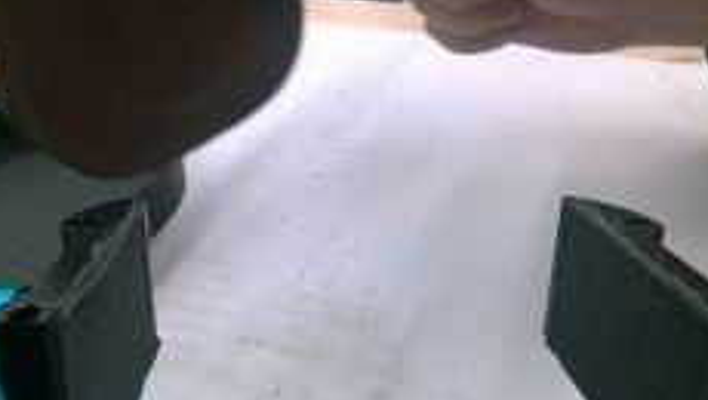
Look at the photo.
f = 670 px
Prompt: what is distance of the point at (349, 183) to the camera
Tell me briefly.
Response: Somewhere near 14.7 inches.

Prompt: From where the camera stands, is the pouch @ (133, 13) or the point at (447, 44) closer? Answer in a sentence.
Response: The pouch @ (133, 13) is the nearer one.

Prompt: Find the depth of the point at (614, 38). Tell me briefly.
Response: About 13.2 inches.

